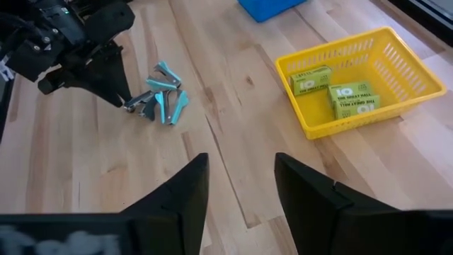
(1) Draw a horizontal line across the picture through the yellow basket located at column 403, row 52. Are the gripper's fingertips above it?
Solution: no
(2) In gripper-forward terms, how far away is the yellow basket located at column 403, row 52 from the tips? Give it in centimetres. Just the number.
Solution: 19.1
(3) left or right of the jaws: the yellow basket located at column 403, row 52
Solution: right
